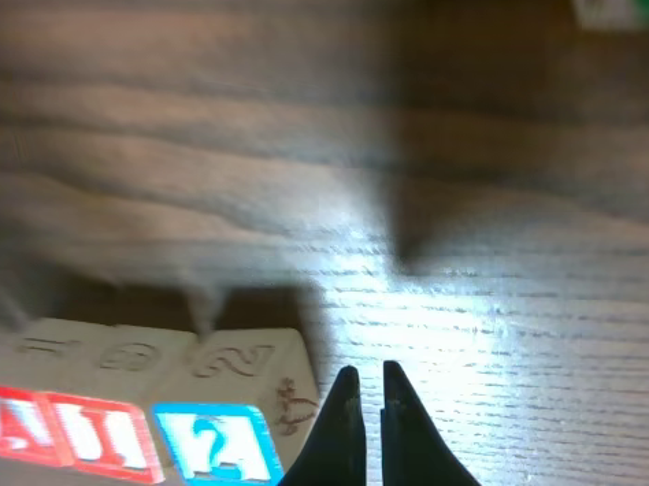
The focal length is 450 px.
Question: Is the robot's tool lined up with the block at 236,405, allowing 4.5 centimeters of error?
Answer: yes

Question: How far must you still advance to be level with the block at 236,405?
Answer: 0.005 meters

